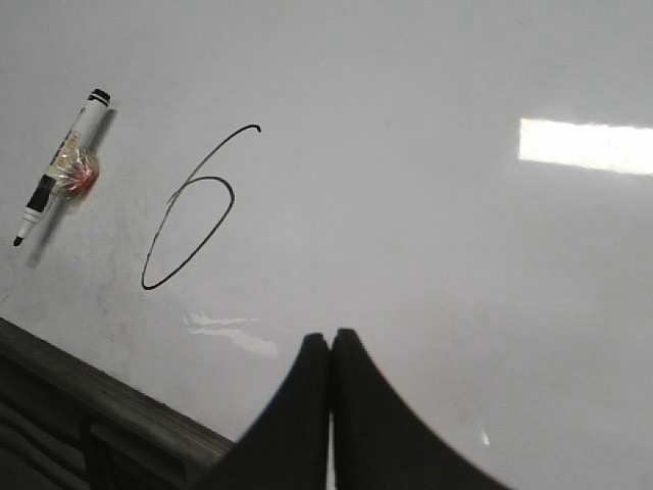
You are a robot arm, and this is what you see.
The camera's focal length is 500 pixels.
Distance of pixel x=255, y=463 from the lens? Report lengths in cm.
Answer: 6.7 cm.
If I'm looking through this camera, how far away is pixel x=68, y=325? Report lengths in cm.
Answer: 37.1 cm.
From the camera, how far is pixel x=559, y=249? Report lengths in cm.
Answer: 24.6 cm.
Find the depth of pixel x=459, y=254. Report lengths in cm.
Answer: 26.5 cm.
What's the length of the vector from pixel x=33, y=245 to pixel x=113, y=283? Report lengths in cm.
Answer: 10.7 cm.
